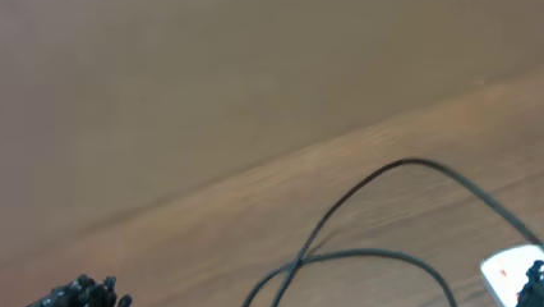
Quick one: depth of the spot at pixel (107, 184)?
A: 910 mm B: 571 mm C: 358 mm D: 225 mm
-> B
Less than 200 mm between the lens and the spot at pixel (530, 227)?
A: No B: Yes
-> A
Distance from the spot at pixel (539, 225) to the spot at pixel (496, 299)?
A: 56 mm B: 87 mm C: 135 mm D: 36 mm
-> B
